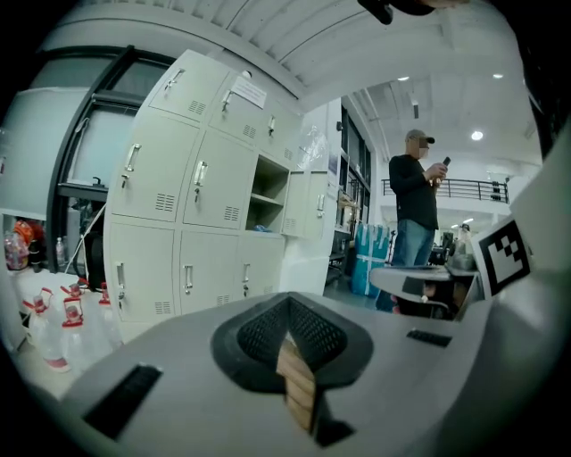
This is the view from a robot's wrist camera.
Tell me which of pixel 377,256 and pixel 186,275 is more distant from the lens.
Pixel 377,256

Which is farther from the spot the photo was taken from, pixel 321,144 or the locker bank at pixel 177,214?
Pixel 321,144

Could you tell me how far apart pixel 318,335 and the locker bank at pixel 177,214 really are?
23.6 inches

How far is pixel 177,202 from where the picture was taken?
17.4 inches

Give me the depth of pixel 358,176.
140.0 inches

